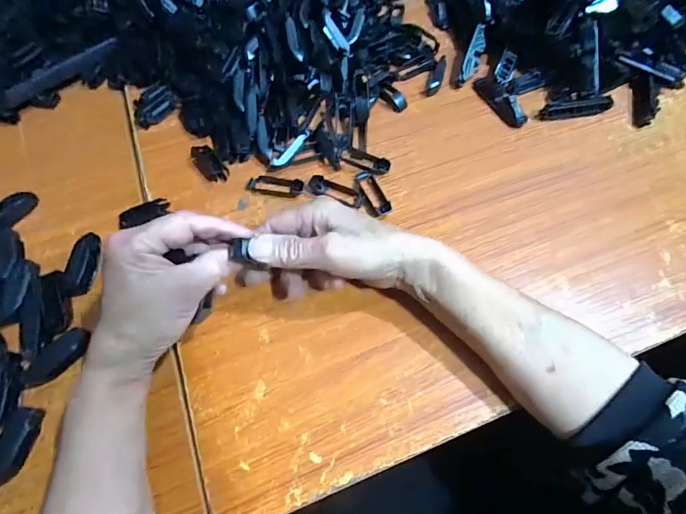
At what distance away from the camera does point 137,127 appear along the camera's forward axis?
455 millimetres

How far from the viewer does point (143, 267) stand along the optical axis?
0.27 meters

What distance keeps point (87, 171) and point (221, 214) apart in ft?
0.53

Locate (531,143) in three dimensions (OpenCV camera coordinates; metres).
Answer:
(0.202, -0.121, 0.418)

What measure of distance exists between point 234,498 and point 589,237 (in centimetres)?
38.0

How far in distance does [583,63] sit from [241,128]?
0.37 meters

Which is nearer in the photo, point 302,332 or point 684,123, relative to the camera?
point 302,332

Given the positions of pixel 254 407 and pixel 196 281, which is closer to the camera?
pixel 196 281

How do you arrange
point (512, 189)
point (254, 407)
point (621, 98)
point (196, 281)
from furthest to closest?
point (621, 98)
point (512, 189)
point (254, 407)
point (196, 281)

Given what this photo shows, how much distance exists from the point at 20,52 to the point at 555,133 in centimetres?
60.1

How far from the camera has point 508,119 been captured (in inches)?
16.83

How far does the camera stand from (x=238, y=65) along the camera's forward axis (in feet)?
1.45

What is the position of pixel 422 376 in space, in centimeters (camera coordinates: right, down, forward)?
(6.5, 9.7, 32.2)

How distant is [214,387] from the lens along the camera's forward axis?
32.8 cm

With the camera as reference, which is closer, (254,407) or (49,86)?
(254,407)

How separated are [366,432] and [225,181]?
0.27 m

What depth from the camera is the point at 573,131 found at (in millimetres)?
425

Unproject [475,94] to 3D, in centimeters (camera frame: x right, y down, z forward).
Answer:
(15.4, -18.8, 45.4)

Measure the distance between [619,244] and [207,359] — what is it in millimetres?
390

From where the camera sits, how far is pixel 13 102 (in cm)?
46.7

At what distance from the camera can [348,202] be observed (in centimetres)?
39.9

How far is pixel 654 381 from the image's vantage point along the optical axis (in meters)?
0.26

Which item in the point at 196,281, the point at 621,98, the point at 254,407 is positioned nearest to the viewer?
the point at 196,281
